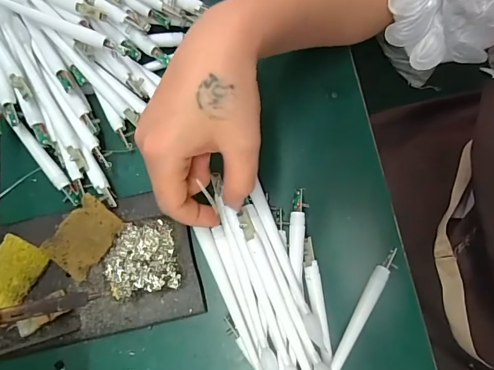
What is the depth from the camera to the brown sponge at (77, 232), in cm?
28.9
